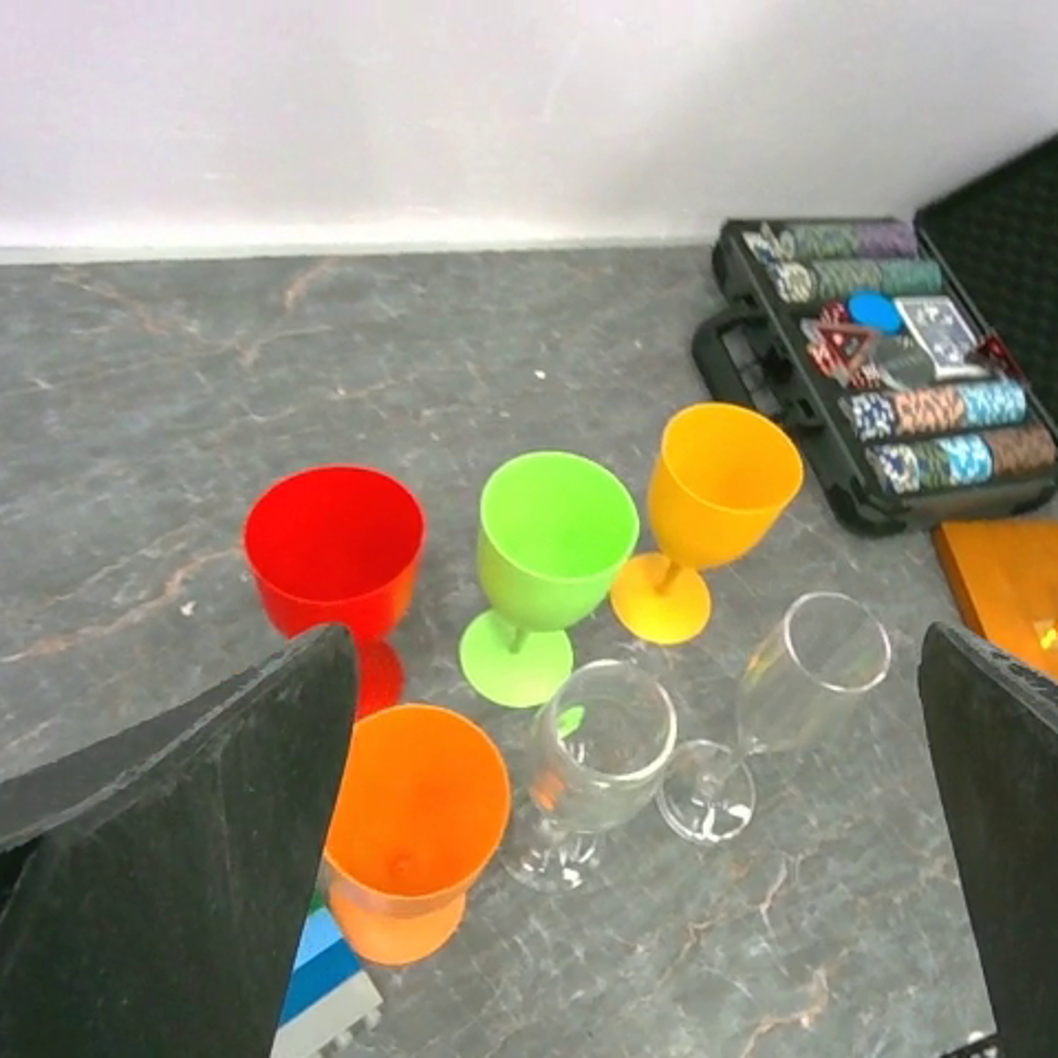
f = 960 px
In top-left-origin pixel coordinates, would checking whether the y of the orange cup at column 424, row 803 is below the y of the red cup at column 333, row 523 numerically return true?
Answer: no
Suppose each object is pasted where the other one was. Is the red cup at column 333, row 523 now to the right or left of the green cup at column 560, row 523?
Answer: right
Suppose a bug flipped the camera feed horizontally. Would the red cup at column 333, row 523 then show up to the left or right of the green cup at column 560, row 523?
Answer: right
